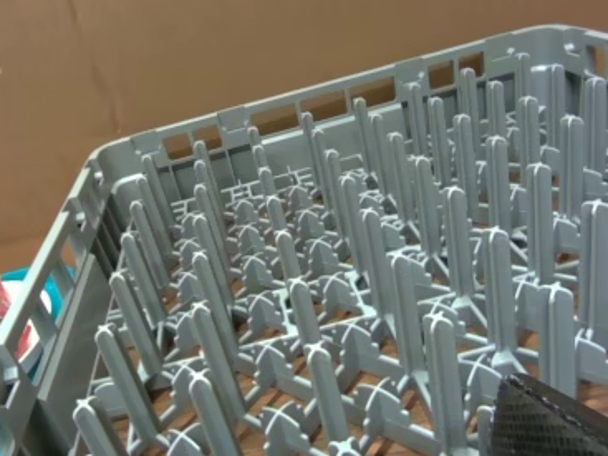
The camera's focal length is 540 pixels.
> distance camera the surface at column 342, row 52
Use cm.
56.6 cm.
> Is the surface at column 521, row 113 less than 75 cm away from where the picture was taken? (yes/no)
Yes
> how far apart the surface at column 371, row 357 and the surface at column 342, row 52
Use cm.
approx 35.1 cm
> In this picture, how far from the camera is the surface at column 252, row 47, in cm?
Roughly 55.3 cm.
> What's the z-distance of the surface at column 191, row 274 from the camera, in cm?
Its depth is about 41.6 cm.
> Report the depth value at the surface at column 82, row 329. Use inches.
About 14.3 in from the camera.
